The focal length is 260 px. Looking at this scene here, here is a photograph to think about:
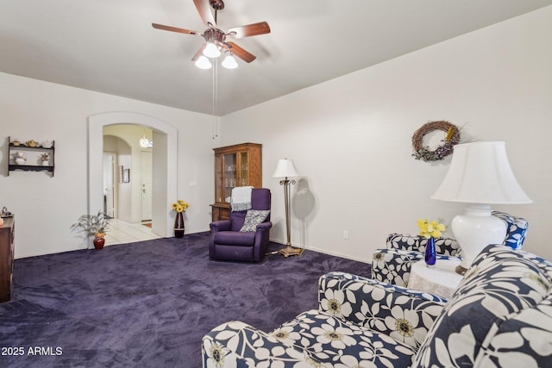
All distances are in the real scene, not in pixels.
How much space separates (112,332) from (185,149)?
4052 mm

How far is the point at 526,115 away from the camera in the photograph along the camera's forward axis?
237 centimetres

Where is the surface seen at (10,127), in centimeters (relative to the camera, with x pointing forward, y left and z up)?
(367, 379, 81)

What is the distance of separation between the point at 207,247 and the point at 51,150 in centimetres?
283

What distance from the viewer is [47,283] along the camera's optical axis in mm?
2812

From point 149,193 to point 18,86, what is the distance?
3.95 m

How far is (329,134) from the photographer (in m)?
3.89

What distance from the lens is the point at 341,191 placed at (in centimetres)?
374

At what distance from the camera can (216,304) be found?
7.75 ft

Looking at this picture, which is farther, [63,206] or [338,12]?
[63,206]

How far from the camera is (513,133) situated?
2.43m

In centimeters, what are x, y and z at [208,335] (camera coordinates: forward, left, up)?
(96, 25, -57)

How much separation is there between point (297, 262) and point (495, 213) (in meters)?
2.31

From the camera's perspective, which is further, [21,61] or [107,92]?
[107,92]

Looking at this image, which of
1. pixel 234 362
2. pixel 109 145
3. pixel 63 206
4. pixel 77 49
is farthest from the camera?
pixel 109 145

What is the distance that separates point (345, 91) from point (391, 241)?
229cm

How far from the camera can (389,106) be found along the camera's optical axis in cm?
326

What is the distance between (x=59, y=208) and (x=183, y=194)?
2025 mm

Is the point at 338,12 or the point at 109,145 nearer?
the point at 338,12

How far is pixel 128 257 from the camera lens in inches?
152

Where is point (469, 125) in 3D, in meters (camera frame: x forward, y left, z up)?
(2.67, -2.02, 0.61)

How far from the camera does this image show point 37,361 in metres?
1.61

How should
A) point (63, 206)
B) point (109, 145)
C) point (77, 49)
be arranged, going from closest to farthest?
1. point (77, 49)
2. point (63, 206)
3. point (109, 145)
